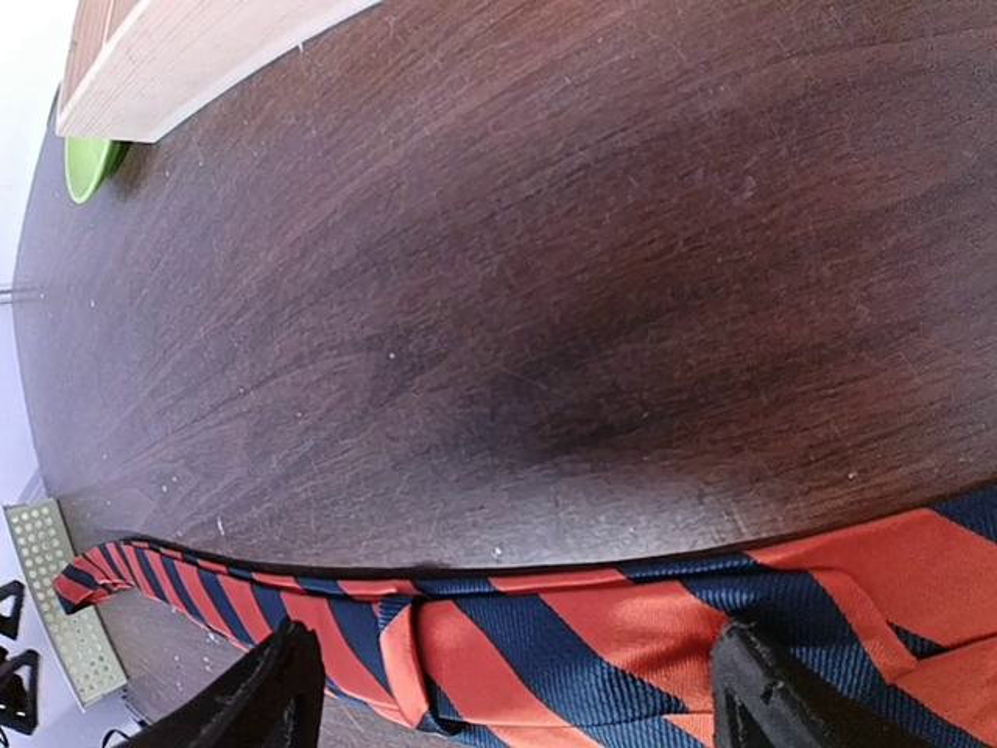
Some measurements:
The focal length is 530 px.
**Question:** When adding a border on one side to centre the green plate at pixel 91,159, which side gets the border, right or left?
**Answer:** left

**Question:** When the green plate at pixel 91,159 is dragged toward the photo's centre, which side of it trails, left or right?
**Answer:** left

